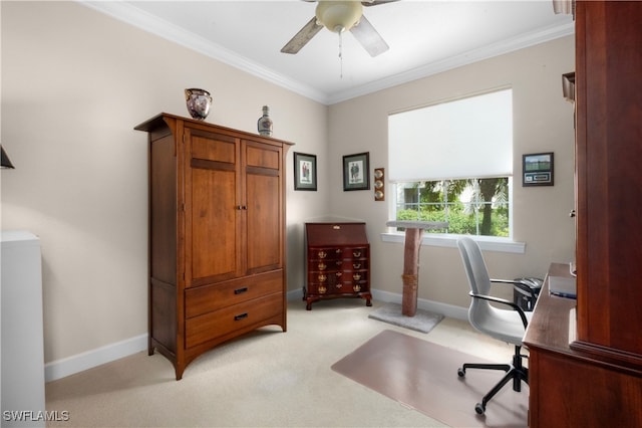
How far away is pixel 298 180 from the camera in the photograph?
3.97 m

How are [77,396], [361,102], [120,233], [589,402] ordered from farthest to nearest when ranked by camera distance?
[361,102], [120,233], [77,396], [589,402]

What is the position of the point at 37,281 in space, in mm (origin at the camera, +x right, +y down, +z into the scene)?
(-1536, 367, 1562)

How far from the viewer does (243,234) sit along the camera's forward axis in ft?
8.48

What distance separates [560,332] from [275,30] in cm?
299

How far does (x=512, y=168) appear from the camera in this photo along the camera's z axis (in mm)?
2938

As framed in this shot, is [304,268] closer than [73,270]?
No

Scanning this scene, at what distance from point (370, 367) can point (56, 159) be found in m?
2.85

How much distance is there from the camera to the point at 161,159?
2.37 metres

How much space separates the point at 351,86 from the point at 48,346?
410 centimetres

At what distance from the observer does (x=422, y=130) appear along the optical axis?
3.54 m

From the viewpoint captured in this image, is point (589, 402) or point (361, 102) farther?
point (361, 102)

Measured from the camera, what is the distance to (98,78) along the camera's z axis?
230 cm

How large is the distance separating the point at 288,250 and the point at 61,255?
2297 mm

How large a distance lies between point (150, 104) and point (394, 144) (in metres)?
2.77

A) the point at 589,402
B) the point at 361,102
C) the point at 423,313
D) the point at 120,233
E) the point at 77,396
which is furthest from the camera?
the point at 361,102

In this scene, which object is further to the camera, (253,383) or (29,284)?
(253,383)

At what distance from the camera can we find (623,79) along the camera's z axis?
73 cm

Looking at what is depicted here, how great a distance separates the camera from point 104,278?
2.36 m

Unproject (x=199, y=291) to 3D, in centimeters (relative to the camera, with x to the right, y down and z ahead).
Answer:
(-96, 61, 227)

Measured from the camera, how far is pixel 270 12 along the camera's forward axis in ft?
8.01

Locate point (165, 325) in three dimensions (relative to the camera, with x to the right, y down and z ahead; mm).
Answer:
(-1265, 899, 2336)

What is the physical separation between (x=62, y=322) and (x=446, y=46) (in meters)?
4.20
